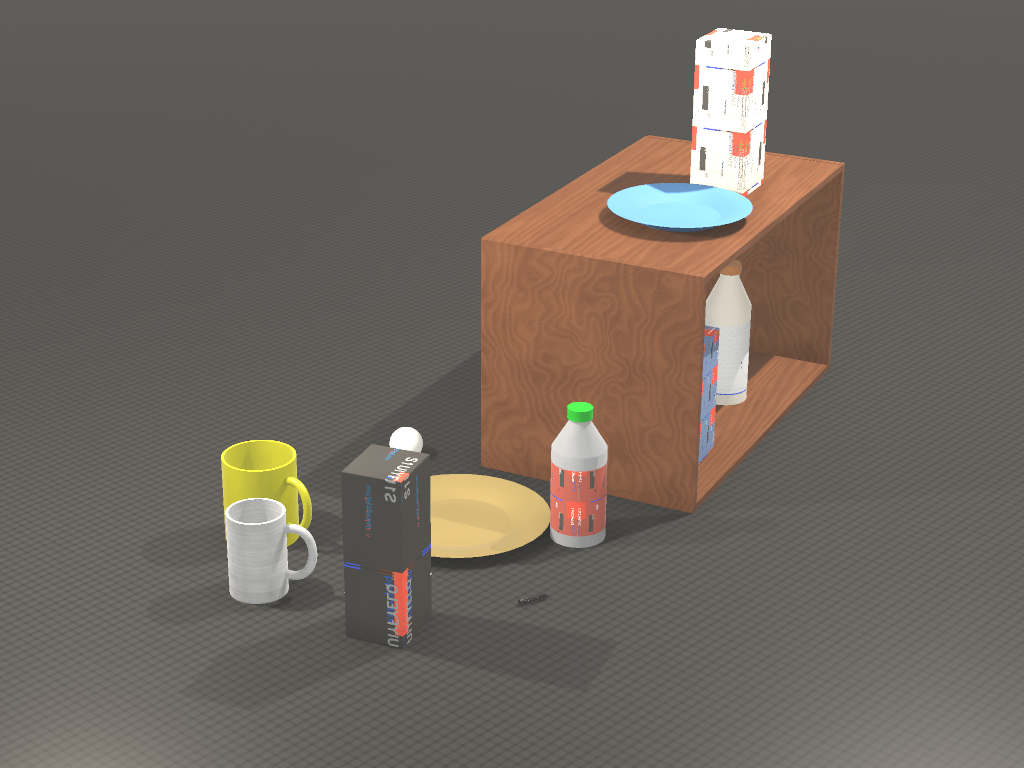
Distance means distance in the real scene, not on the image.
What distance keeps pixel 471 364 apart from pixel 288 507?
0.60 m

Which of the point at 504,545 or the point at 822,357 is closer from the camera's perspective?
the point at 504,545

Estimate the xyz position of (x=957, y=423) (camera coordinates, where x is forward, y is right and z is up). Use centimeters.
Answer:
(271.5, 59.9, -5.3)

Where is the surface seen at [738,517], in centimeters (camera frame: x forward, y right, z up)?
(245.4, 27.5, -16.2)

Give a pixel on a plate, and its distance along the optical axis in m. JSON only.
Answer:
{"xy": [483, 515], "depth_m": 2.446}

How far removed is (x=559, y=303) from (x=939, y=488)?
1.763ft

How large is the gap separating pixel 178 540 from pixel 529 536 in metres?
0.42

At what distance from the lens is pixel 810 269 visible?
283.6 centimetres

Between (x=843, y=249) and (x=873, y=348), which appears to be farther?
(x=843, y=249)

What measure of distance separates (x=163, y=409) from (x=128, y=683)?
0.71 m

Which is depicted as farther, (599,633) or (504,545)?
(504,545)

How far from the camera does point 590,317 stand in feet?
7.98

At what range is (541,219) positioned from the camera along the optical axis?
8.320ft

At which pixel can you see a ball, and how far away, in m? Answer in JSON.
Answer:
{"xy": [406, 439], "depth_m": 2.574}

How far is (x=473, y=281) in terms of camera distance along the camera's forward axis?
321.3cm

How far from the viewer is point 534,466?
254.6 cm

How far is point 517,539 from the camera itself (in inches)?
93.34

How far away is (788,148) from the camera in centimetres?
391.0

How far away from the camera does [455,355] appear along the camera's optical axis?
115.22 inches
